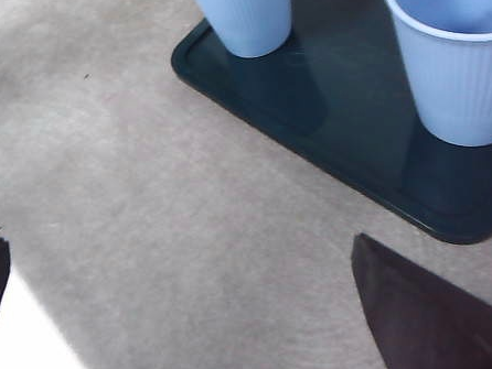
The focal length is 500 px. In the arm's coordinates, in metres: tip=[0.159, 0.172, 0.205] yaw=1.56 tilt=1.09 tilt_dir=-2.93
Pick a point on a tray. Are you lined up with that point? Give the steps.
Tray: at (330, 96)
Going straight down, the gripper lands: below the picture
Error right in the picture ≈ 0.041 m
Error up in the picture ≈ 0.185 m
Picture right, in the arm's axes = (cos(yaw), sin(yaw)) = (cos(1.56), sin(1.56)) = (0.011, 1.000)
Picture up, in the arm's axes = (-sin(yaw), cos(yaw)) = (-1.000, 0.011)
Move = error right × picture right + error up × picture up = 0.041 × (0.011, 1.000) + 0.185 × (-1.000, 0.011) = (-0.185, 0.043) m
New position = tip + move = (0.159, 0.172) + (-0.185, 0.043) = (-0.026, 0.215) m
Length of the move = √((-0.185)² + 0.043²) = 0.190 m
Lined up (within 0.02 m)? 0.190 ≥ 0.02, so no
